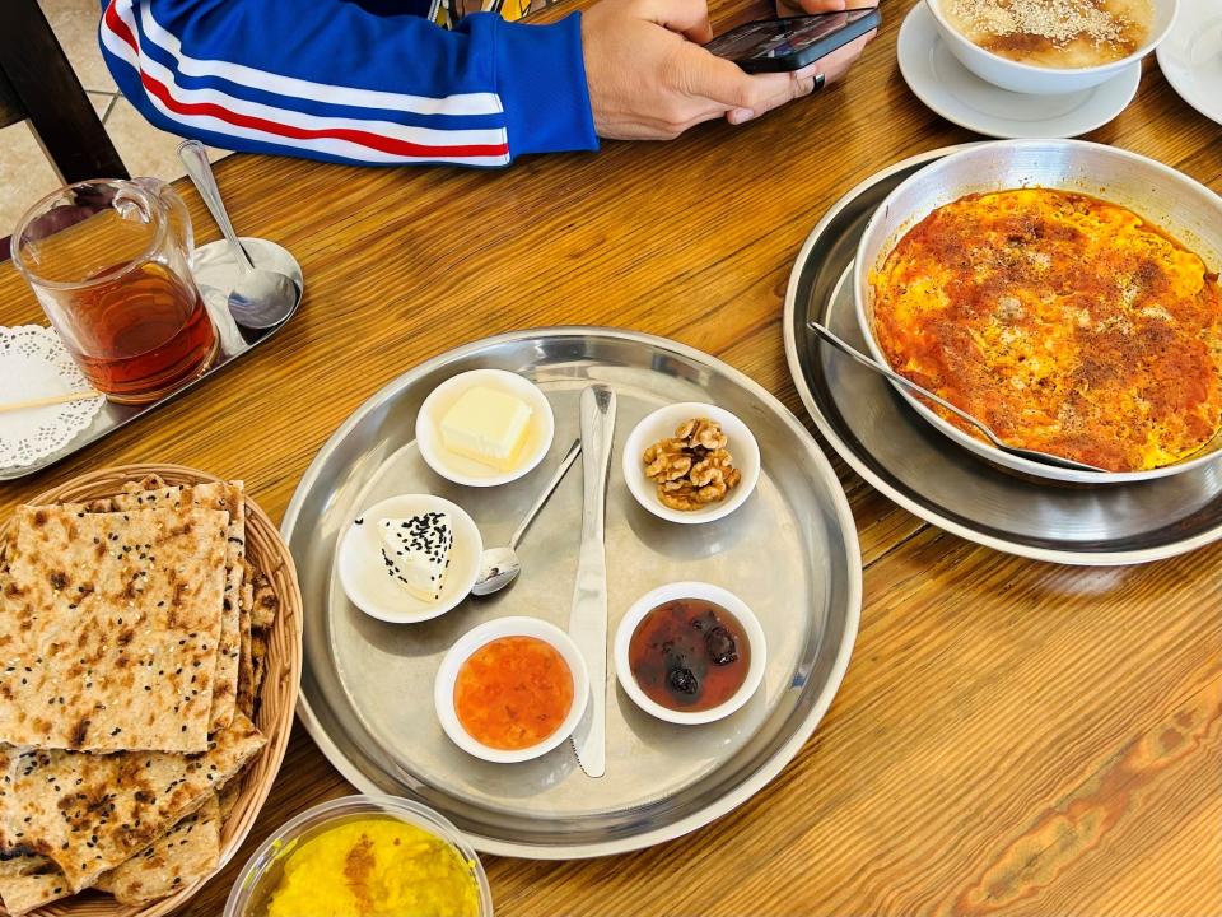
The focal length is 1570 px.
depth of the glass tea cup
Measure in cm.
81.4 centimeters.

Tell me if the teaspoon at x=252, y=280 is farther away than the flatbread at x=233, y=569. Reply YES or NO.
YES.

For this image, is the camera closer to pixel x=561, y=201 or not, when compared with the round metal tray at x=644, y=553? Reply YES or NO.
NO.

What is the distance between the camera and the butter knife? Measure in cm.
79.7 centimeters.

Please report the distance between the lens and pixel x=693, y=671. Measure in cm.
76.2 centimeters.

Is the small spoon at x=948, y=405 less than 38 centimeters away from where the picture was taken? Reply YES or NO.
NO.

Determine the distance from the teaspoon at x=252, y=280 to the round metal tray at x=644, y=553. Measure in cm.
27.9 centimeters.

